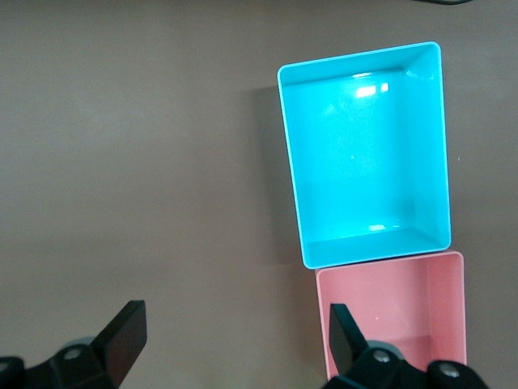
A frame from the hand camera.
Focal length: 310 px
How much distance separates the camera from the rectangular light cyan-blue plastic bin located at (364, 113)? (Unit: cm) Reply in plain English.
Seen from the camera, the rectangular light cyan-blue plastic bin located at (364, 113) lies at a depth of 56.3 cm.

60 cm wide hole, the rectangular light cyan-blue plastic bin located at (364, 113) pass or not
Answer yes or no.
Yes.

Can you measure the pink bin located at (405, 301) to the rectangular light cyan-blue plastic bin located at (364, 113)? (Unit: cm) Reply in plain English.
The Euclidean distance from the pink bin located at (405, 301) to the rectangular light cyan-blue plastic bin located at (364, 113) measures 37.3 cm.

